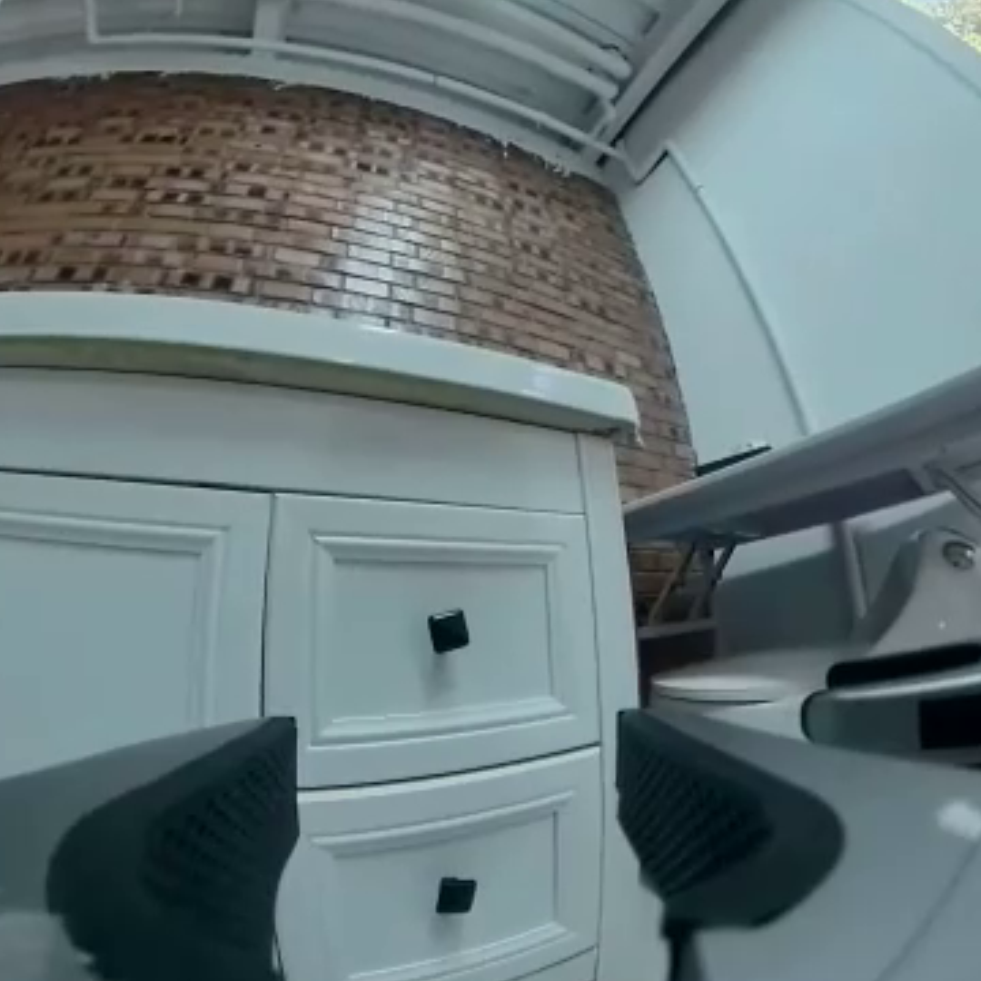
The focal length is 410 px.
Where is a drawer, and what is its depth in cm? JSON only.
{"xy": [382, 709], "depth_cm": 28.7}
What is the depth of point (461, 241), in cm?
110.6
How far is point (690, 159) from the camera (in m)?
1.171
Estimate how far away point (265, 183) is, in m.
0.947
